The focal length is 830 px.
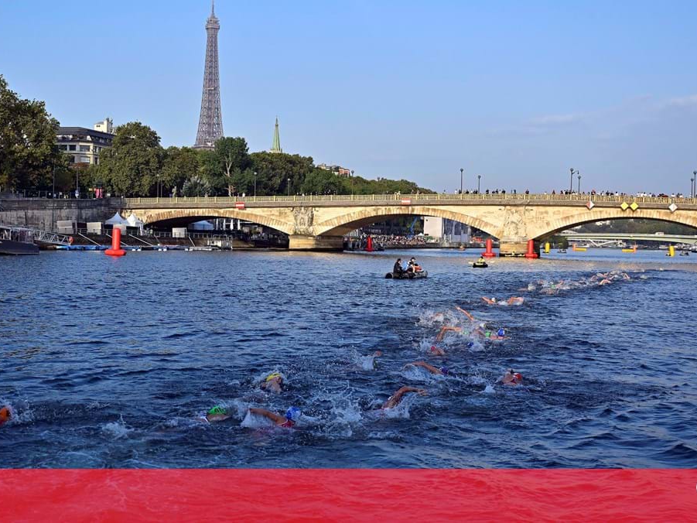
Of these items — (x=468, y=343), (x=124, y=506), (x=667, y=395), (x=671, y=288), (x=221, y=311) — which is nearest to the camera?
(x=124, y=506)

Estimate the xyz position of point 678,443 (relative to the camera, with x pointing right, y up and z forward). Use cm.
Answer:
(634, -351, 1623)

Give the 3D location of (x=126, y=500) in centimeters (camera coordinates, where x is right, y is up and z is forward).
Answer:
(-313, -337, 1149)

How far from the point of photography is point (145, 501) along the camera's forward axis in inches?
454

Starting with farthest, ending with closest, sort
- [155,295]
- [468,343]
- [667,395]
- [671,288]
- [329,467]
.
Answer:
[671,288], [155,295], [468,343], [667,395], [329,467]

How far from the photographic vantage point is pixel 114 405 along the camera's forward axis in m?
17.4

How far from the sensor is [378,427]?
16333mm

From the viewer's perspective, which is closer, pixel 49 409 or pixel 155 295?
pixel 49 409

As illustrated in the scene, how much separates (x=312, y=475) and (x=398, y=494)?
4.85 feet

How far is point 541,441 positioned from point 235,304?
1093 inches

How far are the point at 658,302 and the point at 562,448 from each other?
38343 mm

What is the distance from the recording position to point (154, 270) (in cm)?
7018

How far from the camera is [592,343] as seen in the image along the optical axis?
1208 inches

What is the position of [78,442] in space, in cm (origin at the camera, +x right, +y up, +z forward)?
(-472, -318, 1423)

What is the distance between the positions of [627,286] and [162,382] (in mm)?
52011

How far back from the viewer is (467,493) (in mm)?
12569

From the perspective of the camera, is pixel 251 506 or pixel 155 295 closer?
pixel 251 506

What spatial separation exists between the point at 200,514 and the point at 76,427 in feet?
17.2

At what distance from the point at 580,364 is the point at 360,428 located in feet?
37.6

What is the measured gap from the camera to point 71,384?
19.4 metres

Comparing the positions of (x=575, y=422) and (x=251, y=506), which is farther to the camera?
(x=575, y=422)

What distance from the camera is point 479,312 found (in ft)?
133

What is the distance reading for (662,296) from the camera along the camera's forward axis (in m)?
55.8
